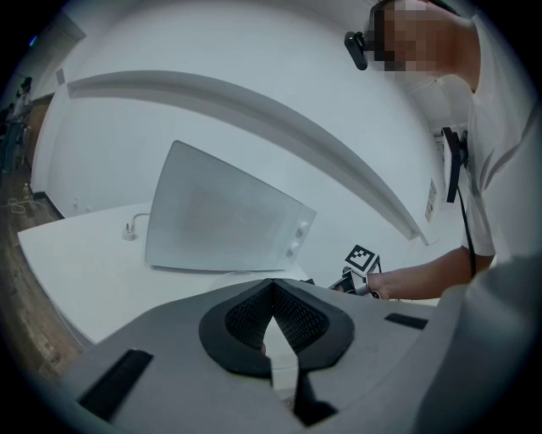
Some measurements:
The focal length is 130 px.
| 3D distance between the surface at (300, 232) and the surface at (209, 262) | 290 millimeters |
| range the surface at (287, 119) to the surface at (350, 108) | 446 millimeters |
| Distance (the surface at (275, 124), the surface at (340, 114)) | 411 millimeters |
